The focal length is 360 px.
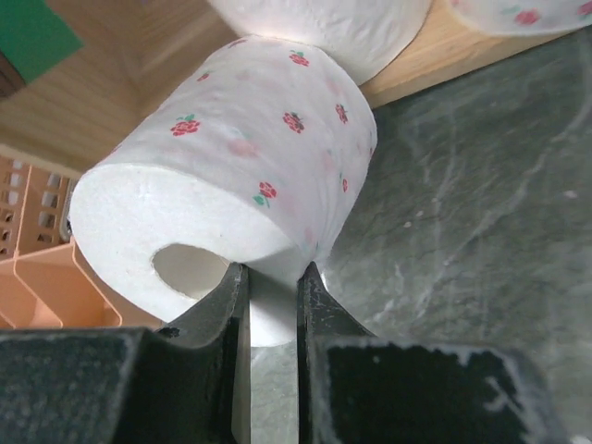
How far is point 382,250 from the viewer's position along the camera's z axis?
25.1 cm

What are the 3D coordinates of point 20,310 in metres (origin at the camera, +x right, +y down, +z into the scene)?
(-0.285, 0.089, 0.372)

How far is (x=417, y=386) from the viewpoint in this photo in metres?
0.030

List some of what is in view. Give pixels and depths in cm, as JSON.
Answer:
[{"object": "white flower-printed roll", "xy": [240, 157], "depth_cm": 11.6}]

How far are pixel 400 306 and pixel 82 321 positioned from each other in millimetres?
298

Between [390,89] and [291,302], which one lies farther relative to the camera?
[390,89]

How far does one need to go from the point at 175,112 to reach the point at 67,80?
0.588 feet

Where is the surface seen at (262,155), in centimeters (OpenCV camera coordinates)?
(-1.1, -2.3, 12.1)

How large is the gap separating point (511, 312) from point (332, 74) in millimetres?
166

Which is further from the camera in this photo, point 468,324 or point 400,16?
point 468,324

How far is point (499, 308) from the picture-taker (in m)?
0.209

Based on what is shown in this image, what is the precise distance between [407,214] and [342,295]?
0.237ft

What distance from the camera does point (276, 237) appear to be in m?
0.116

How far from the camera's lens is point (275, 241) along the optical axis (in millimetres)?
118

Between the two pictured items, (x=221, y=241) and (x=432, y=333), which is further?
(x=432, y=333)

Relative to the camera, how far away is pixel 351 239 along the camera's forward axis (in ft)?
0.863

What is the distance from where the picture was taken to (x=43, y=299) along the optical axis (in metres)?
0.319

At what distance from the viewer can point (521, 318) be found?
203mm
